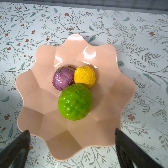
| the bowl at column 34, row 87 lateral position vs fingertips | Left: 9.7 cm |
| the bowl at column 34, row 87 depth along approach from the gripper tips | 14.9 cm |
